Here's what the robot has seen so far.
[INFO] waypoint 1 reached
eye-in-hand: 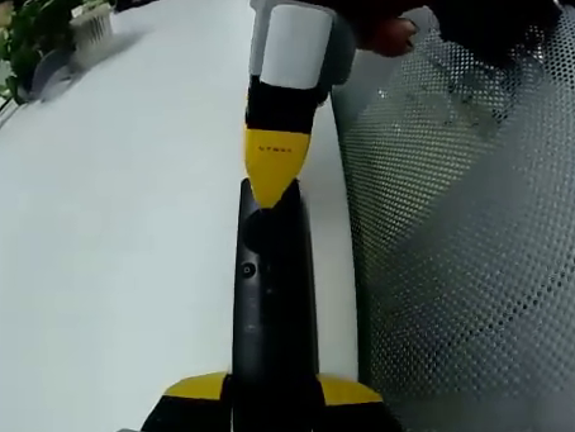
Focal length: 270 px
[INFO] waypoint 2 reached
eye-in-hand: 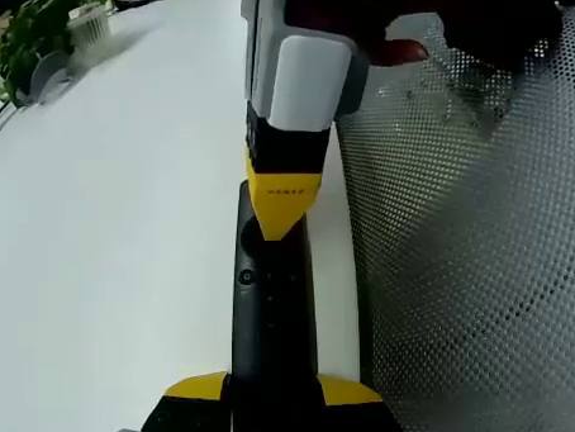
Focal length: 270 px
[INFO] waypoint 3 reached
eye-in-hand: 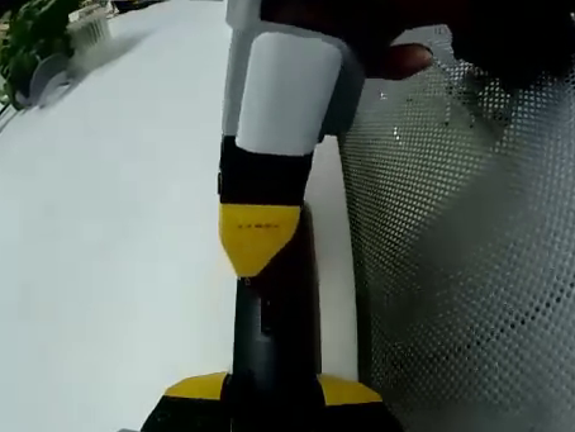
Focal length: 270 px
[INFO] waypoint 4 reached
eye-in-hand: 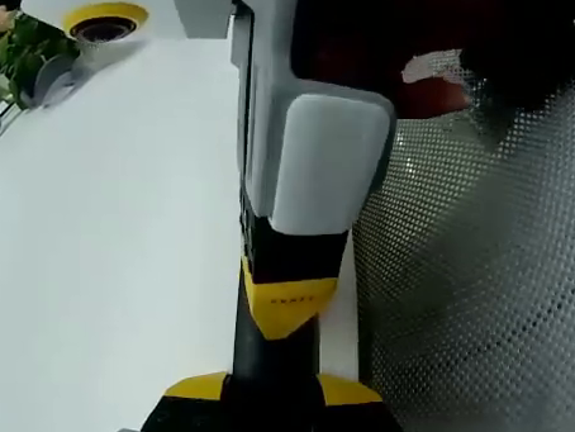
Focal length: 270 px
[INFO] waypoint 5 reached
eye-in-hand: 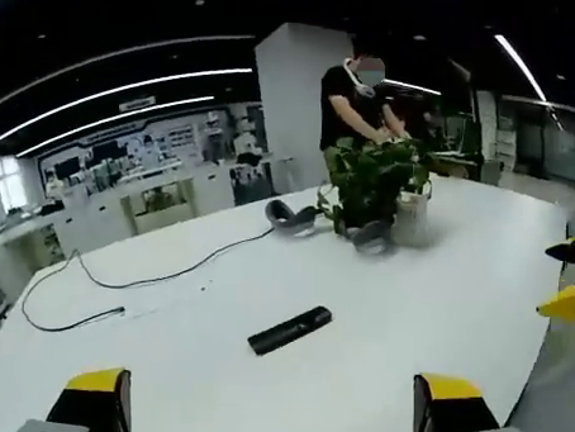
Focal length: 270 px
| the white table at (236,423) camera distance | 10.1 inches |
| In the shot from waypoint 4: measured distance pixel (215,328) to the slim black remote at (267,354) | 1.6 inches |
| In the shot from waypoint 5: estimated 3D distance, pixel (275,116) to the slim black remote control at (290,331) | 131.6 inches |
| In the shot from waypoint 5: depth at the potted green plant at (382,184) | 26.7 inches |
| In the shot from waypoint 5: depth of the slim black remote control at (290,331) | 16.1 inches |
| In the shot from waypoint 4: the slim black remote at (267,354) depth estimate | 4.0 inches |
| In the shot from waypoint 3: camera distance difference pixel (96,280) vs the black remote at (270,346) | 1.4 inches |
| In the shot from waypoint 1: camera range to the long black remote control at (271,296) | 4.9 inches |
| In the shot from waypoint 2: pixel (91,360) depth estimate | 4.4 inches |
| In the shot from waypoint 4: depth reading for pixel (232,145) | 8.5 inches |
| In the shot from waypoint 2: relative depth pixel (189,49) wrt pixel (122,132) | 4.8 inches |
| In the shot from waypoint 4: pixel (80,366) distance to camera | 4.2 inches |
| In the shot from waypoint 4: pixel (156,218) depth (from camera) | 6.7 inches |
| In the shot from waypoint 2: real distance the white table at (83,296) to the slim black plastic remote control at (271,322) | 5.1 inches |
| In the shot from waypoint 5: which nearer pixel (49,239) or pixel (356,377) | Pixel (356,377) |
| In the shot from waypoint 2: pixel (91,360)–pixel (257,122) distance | 6.3 inches |
